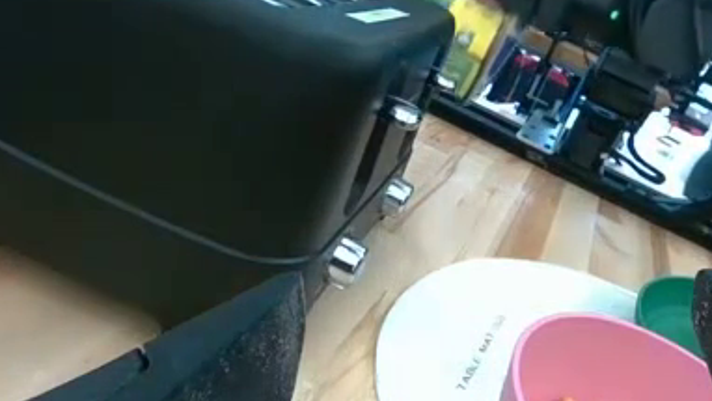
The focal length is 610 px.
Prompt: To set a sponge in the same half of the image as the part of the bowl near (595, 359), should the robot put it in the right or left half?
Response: right

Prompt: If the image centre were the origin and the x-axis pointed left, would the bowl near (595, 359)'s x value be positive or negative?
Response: negative

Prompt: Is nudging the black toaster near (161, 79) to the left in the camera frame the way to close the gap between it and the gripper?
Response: no

